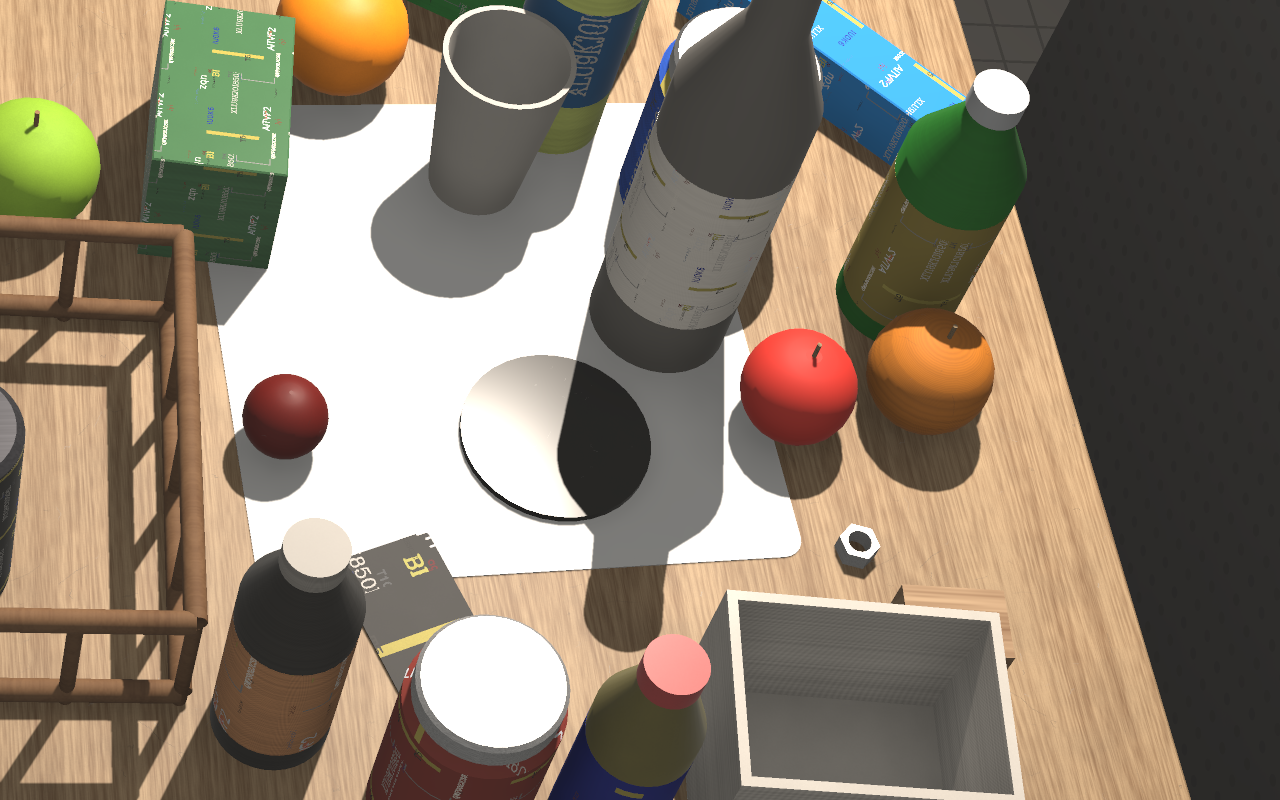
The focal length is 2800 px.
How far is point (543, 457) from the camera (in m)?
1.44
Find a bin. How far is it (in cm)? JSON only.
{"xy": [854, 703], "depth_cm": 140.4}
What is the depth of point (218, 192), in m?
1.42
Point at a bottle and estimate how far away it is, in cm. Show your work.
Position in the image: (288, 649)
Edges: (229, 627), (351, 659)
Size in pixels = sqrt((351 - 229)^2 + (659 - 627)^2) = 126 px
True size ≈ 5.6 cm
Distance = focal length * true size / size in pixels = 2800 * 5.6 / 126 = 124.4 cm
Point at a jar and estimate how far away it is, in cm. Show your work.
Position in the image: (474, 716)
Edges: (398, 694), (556, 750)
Size in pixels = sqrt((556 - 398)^2 + (750 - 694)^2) = 168 px
True size ≈ 7.4 cm
Distance = focal length * true size / size in pixels = 2800 * 7.4 / 168 = 123.3 cm
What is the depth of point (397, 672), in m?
1.35
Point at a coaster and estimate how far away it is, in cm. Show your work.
Position in the image: (555, 438)
Edges: (468, 395), (641, 481)
Size in pixels = sqrt((641 - 468)^2 + (481 - 395)^2) = 193 px
True size ≈ 10.0 cm
Distance = focal length * true size / size in pixels = 2800 * 10.0 / 193 = 145.1 cm
